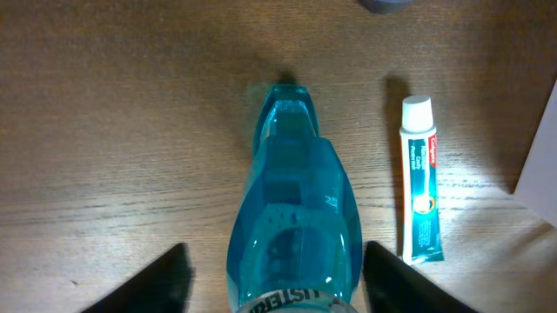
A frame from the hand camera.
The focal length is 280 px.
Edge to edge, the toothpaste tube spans 0.021 m.
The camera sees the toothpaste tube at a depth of 0.195 m.
